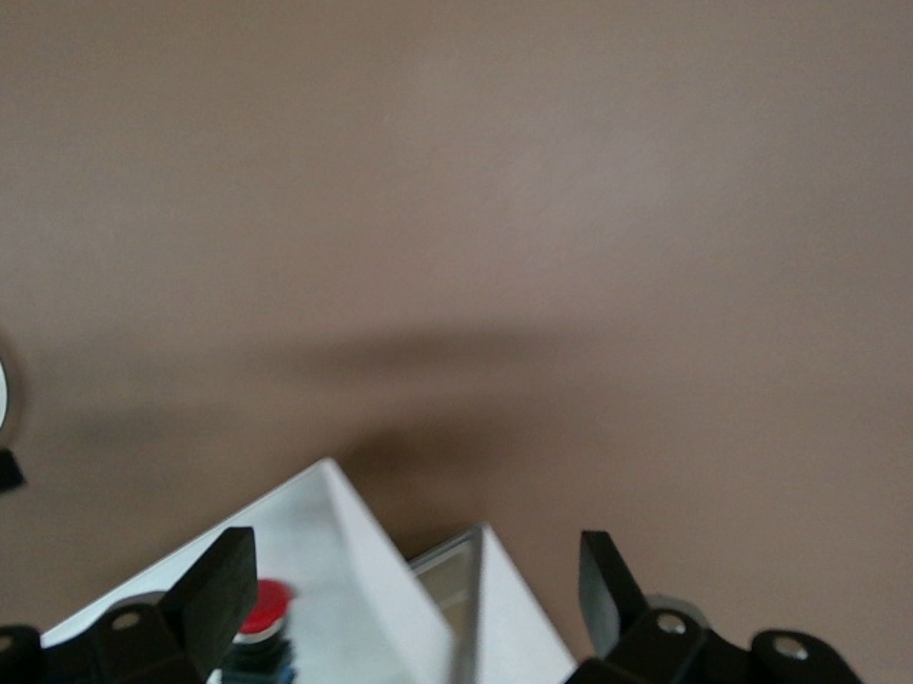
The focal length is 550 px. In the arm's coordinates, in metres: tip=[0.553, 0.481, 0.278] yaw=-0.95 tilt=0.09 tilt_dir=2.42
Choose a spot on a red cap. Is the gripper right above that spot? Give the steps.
Red cap: pixel (274, 597)
Spot straight below the gripper: (475, 369)
Gap right in the picture: about -0.112 m
Gap up in the picture: about -0.112 m
Picture right, in the arm's axes = (cos(yaw), sin(yaw)) = (cos(-0.95), sin(-0.95)) = (0.582, -0.813)
Picture up, in the arm's axes = (-sin(yaw), cos(yaw)) = (0.813, 0.582)
Move = gap right * picture right + gap up * picture up = -0.112 * (0.582, -0.813) + (-0.112) * (0.813, 0.582) = (-0.156, 0.026) m
Target = tip + move = (0.553, 0.481) + (-0.156, 0.026) = (0.397, 0.507) m
Length of the move = sqrt((-0.156)^2 + 0.026^2) = 0.158 m
Lined up (within 0.02 m)? 0.158 >= 0.02, so no
